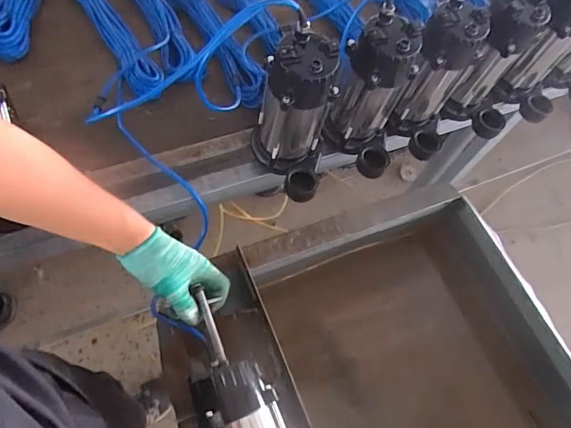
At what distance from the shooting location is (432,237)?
800 mm

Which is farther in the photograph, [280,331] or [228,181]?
[280,331]

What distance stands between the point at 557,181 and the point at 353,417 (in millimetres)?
1465

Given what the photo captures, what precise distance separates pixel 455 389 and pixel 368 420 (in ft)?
0.55

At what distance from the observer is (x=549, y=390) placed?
2.387ft

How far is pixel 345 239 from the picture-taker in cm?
72.6

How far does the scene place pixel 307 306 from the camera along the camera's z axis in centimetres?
81.2

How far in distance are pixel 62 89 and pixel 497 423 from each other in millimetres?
975

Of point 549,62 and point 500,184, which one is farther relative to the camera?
point 500,184

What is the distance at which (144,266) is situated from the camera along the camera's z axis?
512 mm

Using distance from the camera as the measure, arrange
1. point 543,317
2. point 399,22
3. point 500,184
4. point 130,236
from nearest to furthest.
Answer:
point 130,236
point 399,22
point 543,317
point 500,184

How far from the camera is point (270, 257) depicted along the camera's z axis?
26.50 inches

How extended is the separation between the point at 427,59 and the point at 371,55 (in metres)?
0.14

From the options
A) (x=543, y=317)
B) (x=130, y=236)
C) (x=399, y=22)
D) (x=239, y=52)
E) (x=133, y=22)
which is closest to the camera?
(x=130, y=236)

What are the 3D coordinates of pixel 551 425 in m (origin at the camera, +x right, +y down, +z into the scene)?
(0.440, 0.351, 0.713)

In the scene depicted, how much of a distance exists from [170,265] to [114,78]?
1.307 ft

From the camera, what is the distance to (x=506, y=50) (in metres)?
0.68

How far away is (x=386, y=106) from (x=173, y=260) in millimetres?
433

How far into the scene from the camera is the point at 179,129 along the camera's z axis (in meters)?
0.79

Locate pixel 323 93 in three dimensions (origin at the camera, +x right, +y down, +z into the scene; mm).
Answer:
(53, -165, 582)

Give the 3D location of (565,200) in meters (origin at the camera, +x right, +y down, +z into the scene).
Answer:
(1.118, -0.054, 1.717)

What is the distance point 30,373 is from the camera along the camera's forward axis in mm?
392

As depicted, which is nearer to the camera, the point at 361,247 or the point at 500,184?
the point at 361,247
